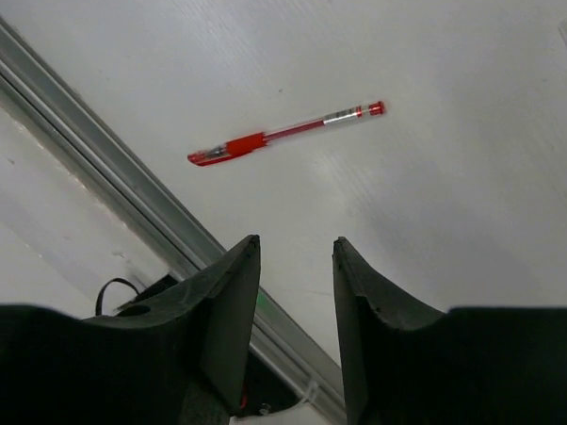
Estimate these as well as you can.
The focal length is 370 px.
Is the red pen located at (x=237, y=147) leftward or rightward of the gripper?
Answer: left
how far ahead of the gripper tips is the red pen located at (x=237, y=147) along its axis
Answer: about 11.6 centimetres
